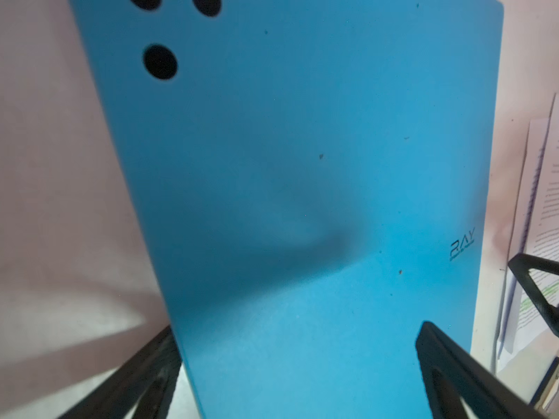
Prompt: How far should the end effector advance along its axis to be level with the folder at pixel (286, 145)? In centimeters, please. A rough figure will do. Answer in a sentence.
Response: The approach-axis offset between the TCP and the folder at pixel (286, 145) is 3 cm.

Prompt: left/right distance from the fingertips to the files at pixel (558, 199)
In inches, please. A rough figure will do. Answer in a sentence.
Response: The lateral shift required before the jaws line up with the files at pixel (558, 199) is 13 in right.

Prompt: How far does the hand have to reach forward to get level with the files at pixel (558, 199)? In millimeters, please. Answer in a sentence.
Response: The remaining forward travel before the fingers are even with the files at pixel (558, 199) is 200 mm.

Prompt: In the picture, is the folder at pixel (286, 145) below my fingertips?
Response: No.

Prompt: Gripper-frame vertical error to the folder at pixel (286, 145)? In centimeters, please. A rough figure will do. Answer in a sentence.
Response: The up/down offset of the folder at pixel (286, 145) from the tool axis, in the gripper frame, is 7 cm up.

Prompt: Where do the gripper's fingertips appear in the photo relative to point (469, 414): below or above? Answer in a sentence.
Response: In the photo, the gripper's fingertips are above point (469, 414).

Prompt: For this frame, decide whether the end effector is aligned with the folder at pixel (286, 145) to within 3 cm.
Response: no

